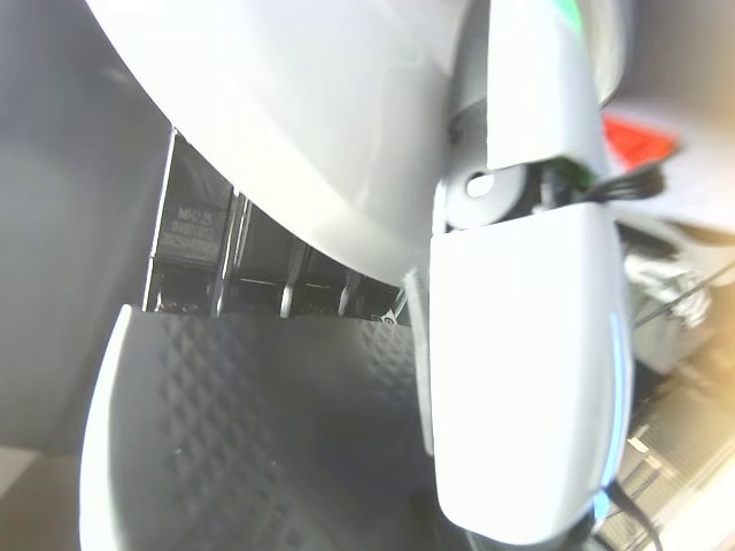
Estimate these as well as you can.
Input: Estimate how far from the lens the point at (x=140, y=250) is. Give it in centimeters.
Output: 68.0 centimeters from the camera.
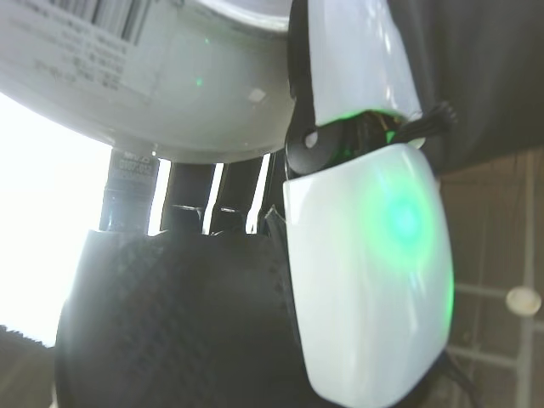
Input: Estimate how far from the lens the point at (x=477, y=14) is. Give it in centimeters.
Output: 60.7 centimeters from the camera.
